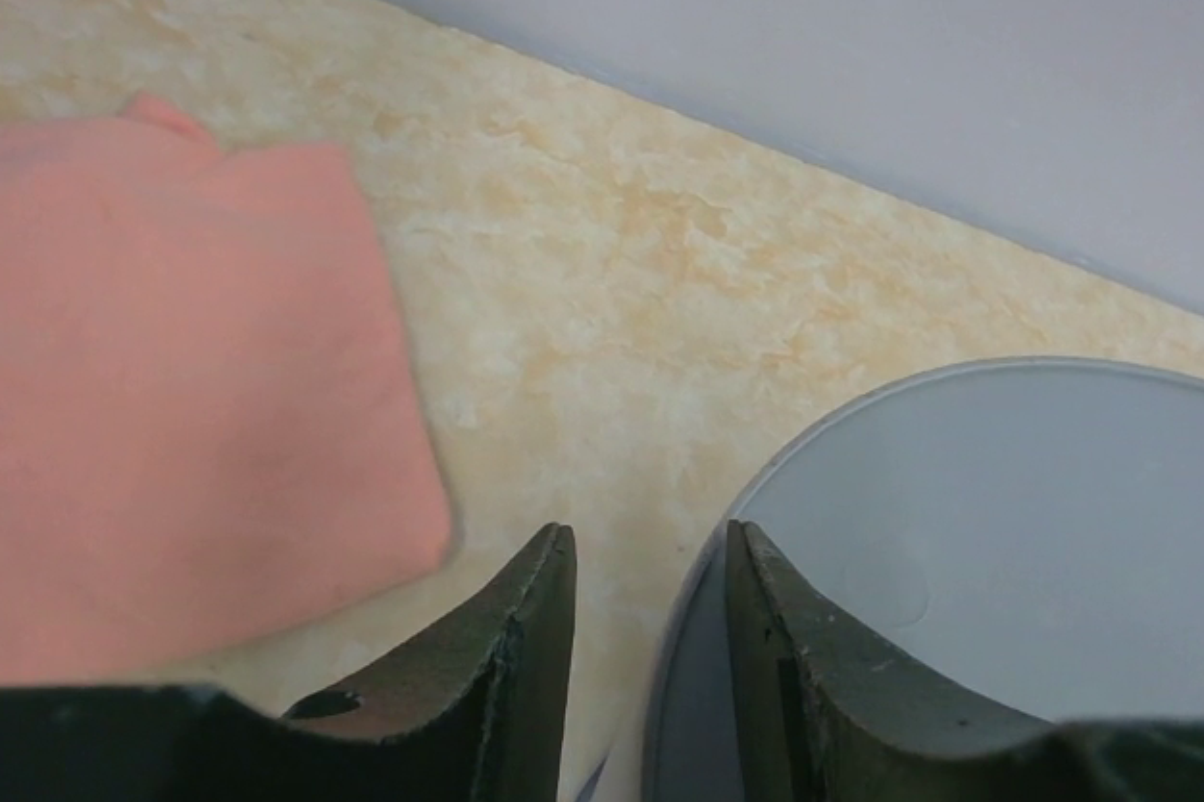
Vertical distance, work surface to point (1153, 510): 27.8 centimetres.
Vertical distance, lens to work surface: 39.0 centimetres.
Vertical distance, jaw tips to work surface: 25.7 centimetres.
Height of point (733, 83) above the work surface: 3.2 centimetres.
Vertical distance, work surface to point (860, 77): 7.3 centimetres.
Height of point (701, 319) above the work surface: 0.0 centimetres.
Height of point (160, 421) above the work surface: 2.5 centimetres.
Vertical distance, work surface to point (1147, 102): 13.8 centimetres.
